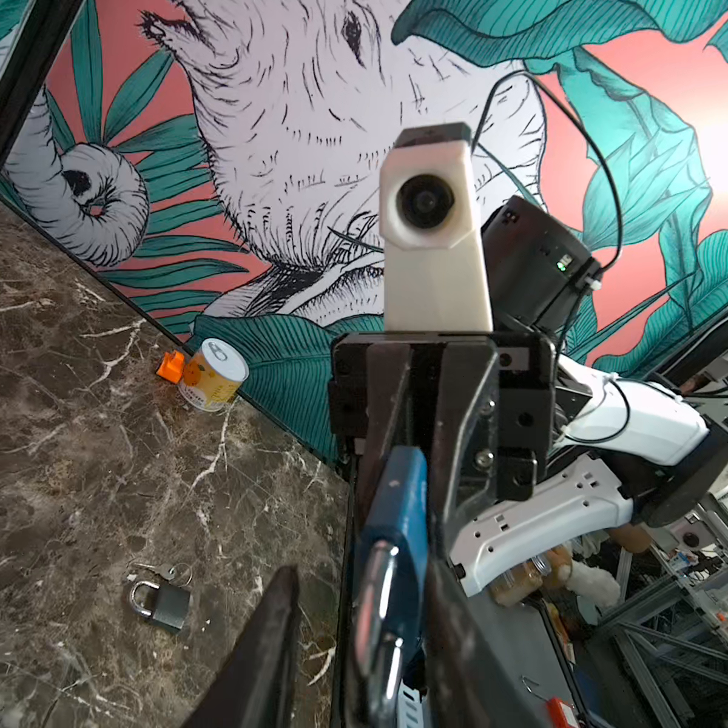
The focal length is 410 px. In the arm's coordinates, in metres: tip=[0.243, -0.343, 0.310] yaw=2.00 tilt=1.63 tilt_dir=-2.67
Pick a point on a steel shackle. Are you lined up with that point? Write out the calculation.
Steel shackle: at (375, 605)
Going straight down, the gripper lands: below the picture
Error right in the picture ≈ 0.001 m
Error up in the picture ≈ -0.008 m, after correcting for the viewing angle (in raw pixels, the point is above the landing spot)
Picture right, in the arm's axes = (cos(yaw), sin(yaw)) = (cos(2.00), sin(2.00)) = (-0.416, 0.909)
Picture up, in the arm's axes = (-sin(yaw), cos(yaw)) = (-0.909, -0.416)
Move = error right × picture right + error up × picture up = 0.001 × (-0.416, 0.909) + (-0.008) × (-0.909, -0.416) = (0.007, 0.004) m
Goal = tip + move = (0.243, -0.343) + (0.007, 0.004) = (0.250, -0.339) m
Length of the move = √(0.007² + 0.004²) = 0.008 m
Lined up (within 0.02 m)? 0.008 < 0.02, so yes
